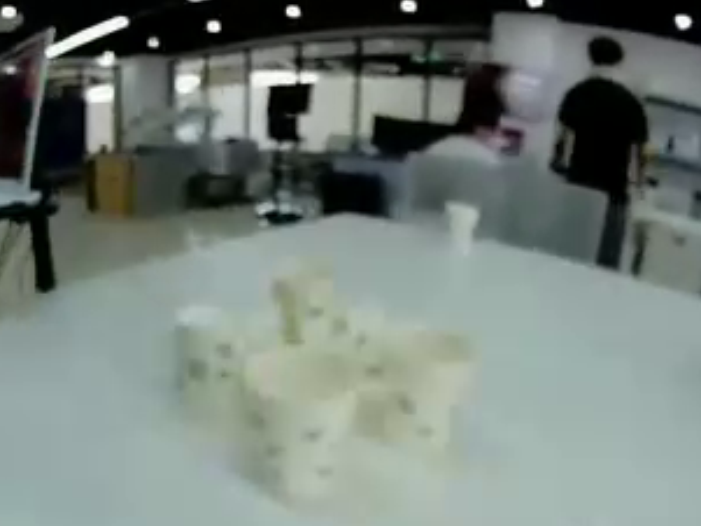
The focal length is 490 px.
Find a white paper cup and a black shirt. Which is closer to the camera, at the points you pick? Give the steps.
White paper cup: pixel (415, 399), depth ≈ 34.1 cm
Black shirt: pixel (602, 110), depth ≈ 184.2 cm
Comparison: 34.1 < 184.2
Answer: white paper cup
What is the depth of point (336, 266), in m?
0.836
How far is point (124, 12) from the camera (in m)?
4.663
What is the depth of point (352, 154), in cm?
492.1
